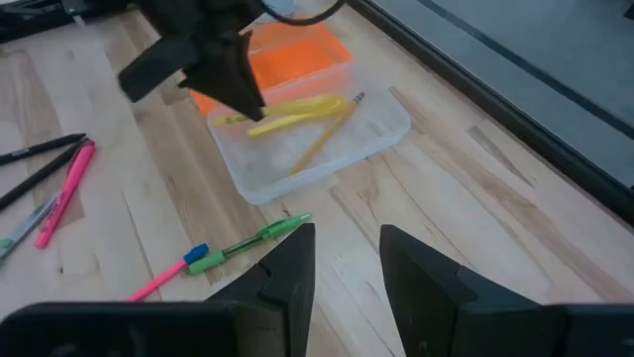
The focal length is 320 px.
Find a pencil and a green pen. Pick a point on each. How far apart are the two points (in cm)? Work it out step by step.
Pencil: pixel (349, 110), depth ≈ 42.7 cm
Green pen: pixel (210, 259), depth ≈ 31.9 cm
Gap in the image plane ≈ 22.6 cm
Depth gap = 42.7 − 31.9 = 10.8 cm
Straight-line distance = √(gap in the image plane² + depth gap²) = √(22.6² + 10.8²) = 25.0 cm
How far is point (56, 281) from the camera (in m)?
0.316
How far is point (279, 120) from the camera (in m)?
0.413
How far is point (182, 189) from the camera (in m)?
0.371
